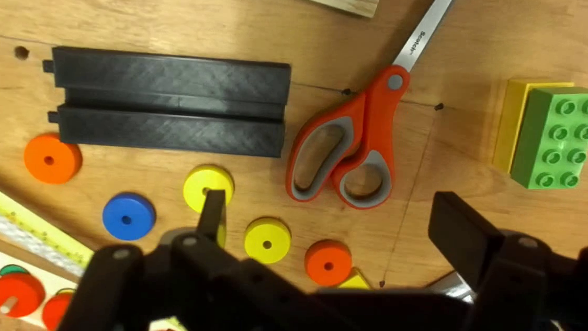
Side to side, the width of the orange disc at 53,157 is about 1.5 in.
Measured point to point, the orange disc at 53,157 and the yellow block at 520,86 are 12.8 in apart.
